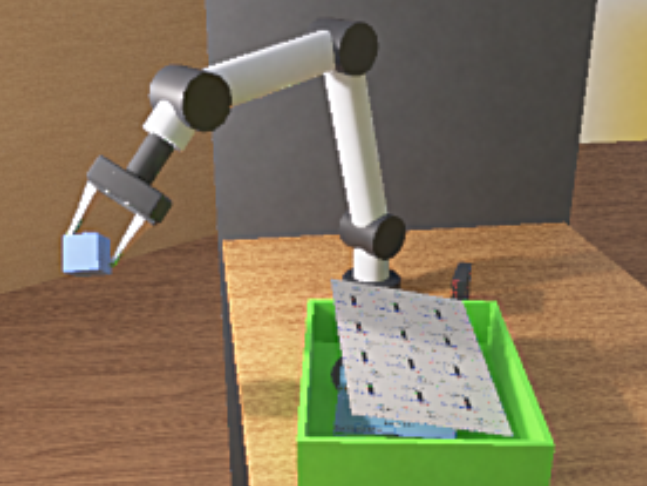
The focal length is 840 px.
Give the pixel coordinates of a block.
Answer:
[85, 254]

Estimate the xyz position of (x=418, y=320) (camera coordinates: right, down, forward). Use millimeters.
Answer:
(138, 113, 1227)

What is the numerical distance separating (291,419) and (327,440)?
7.29 inches

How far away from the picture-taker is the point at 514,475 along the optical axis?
3.261ft

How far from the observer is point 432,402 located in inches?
42.12

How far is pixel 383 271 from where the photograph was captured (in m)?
1.524

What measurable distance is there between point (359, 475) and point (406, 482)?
0.187 ft

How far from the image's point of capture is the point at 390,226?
4.867ft

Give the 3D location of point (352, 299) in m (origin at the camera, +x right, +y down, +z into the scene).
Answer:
(0.042, 0.083, 1.232)

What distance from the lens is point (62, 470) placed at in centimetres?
245.6

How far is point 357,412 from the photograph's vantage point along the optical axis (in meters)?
1.017

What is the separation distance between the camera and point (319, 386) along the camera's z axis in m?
1.242

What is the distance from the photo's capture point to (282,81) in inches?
49.73
